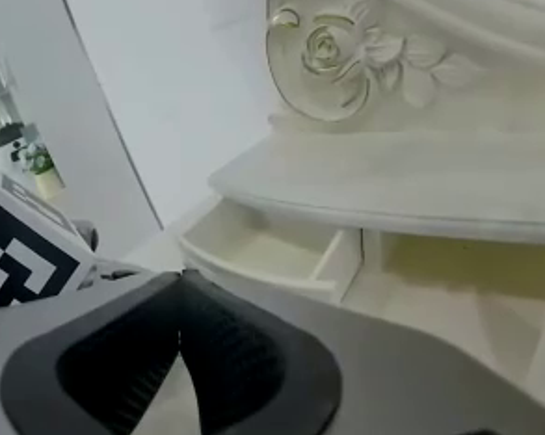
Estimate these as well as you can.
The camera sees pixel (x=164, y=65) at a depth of 0.458 meters.
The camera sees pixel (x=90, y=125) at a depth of 0.718 meters.
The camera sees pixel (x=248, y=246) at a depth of 0.317 meters.
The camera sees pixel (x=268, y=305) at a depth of 0.095 meters.
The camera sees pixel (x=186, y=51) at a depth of 0.400 meters.
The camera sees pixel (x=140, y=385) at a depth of 0.088 meters.
